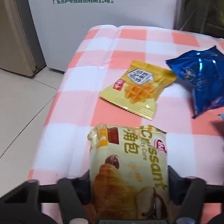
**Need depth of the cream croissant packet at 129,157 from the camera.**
The depth is 4.7 in.

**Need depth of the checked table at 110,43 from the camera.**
The depth is 12.8 in.

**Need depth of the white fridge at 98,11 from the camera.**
The depth is 17.2 in.

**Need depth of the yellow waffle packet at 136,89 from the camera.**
The depth is 8.0 in.

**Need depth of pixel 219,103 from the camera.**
The depth is 7.5 in.

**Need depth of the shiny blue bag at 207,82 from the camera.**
The depth is 7.0 in.

